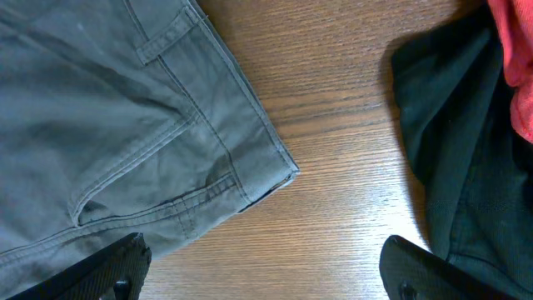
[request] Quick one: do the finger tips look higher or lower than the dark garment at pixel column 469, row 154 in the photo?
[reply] lower
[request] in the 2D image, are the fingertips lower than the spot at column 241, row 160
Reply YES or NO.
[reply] YES
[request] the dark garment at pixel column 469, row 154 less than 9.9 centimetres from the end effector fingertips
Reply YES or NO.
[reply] NO
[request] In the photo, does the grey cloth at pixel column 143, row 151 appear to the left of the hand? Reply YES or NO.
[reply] YES
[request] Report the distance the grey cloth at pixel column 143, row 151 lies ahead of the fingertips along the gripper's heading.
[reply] 9.6 centimetres
